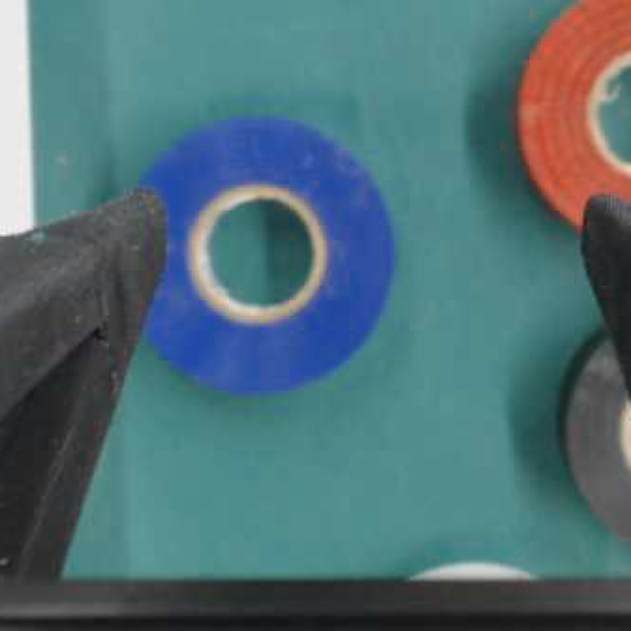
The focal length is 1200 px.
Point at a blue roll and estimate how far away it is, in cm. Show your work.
Pixel: (239, 348)
Edges: (267, 118), (270, 391)
Size in pixels = √((270 − 267)² + (391 − 118)²) = 273 px
Real size ≈ 7.5 cm
Depth = focal length × real size ÷ size in pixels = 1200 × 7.5 ÷ 273 = 33.0 cm
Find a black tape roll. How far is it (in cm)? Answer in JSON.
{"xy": [607, 461], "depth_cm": 32.9}
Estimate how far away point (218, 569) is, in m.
0.346
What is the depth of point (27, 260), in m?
0.127
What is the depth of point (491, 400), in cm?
34.8
